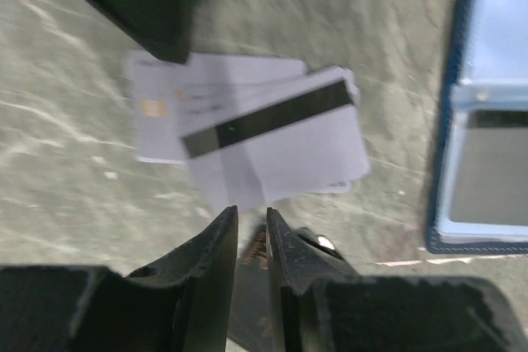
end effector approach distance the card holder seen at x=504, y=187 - 9 mm.
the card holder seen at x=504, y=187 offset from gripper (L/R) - Right 118 mm.
